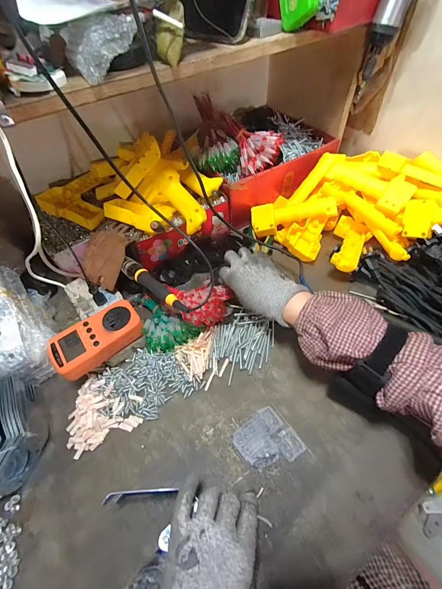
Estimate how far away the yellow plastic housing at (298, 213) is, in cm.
55.4
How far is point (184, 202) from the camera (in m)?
0.49
